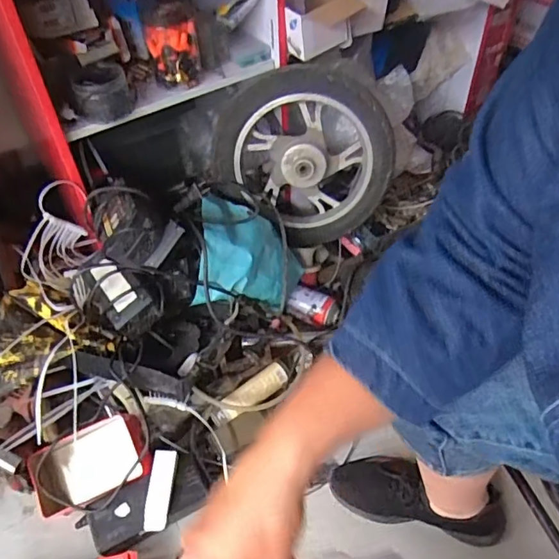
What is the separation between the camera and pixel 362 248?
3.734ft

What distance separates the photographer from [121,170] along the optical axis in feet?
3.182

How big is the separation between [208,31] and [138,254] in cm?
41.5

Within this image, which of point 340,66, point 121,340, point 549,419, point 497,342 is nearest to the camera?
point 549,419

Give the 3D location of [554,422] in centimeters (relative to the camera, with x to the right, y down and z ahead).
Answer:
(13.1, 6.8, 24.5)

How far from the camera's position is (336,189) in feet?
3.968

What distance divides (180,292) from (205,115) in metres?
0.395

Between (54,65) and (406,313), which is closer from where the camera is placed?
(406,313)

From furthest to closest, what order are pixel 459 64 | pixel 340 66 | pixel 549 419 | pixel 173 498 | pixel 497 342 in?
pixel 459 64 → pixel 340 66 → pixel 173 498 → pixel 497 342 → pixel 549 419

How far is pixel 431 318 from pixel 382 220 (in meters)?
0.836

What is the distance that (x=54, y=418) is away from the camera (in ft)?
2.674

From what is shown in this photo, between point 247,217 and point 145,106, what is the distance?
264 millimetres

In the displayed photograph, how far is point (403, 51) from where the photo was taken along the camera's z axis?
4.364 ft

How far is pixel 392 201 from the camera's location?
1176 millimetres

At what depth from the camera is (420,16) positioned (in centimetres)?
111.7

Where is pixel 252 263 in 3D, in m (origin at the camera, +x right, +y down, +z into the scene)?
(-0.047, -0.029, 0.899)

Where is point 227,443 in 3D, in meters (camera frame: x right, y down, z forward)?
(-0.087, 0.276, 0.865)

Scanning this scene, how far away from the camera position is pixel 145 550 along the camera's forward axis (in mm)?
772

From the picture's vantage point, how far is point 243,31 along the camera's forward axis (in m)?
0.946

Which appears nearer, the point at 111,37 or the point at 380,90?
the point at 111,37

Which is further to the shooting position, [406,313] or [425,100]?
[425,100]

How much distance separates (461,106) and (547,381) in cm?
135.1

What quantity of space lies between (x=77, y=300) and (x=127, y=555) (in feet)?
1.338
